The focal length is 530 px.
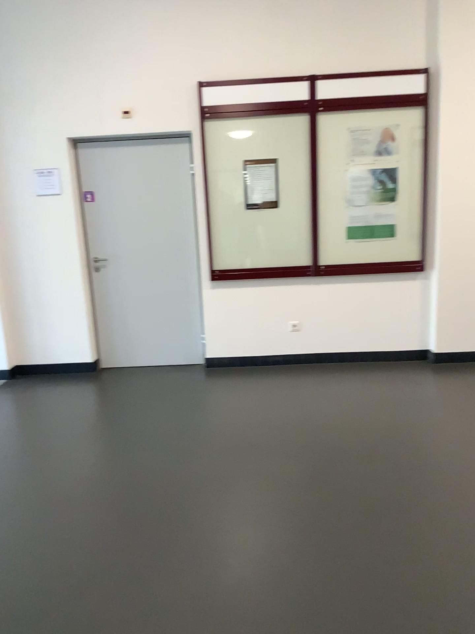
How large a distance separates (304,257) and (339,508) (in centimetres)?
248

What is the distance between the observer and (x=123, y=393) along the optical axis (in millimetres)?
4168

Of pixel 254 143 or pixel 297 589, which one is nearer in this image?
pixel 297 589

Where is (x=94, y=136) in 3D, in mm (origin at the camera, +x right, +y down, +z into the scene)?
(-1199, -1483, 4367)

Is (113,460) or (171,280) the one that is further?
(171,280)

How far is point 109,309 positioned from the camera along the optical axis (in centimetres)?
478

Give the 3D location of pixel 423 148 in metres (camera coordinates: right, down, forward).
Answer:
(1.50, -1.35, 4.28)

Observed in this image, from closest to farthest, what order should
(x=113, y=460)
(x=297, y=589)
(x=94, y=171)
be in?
(x=297, y=589) → (x=113, y=460) → (x=94, y=171)

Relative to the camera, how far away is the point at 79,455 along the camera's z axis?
3127mm

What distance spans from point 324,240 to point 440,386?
1.50 metres

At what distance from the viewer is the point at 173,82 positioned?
426 cm

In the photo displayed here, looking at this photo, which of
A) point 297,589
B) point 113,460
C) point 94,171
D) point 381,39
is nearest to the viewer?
point 297,589

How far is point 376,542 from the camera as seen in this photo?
221 cm

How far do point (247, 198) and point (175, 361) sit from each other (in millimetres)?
1619

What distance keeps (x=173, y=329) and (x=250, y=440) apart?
1.83m

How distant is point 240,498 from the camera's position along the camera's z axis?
2590mm

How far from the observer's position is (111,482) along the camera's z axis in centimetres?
280

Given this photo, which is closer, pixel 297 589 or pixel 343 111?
pixel 297 589

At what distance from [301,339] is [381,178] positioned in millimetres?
1515

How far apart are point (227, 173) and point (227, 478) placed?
259 centimetres

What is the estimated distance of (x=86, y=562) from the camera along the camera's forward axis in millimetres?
2176

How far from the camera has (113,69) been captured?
4254 mm

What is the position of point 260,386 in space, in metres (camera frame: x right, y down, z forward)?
(0.17, 0.57, 4.22)
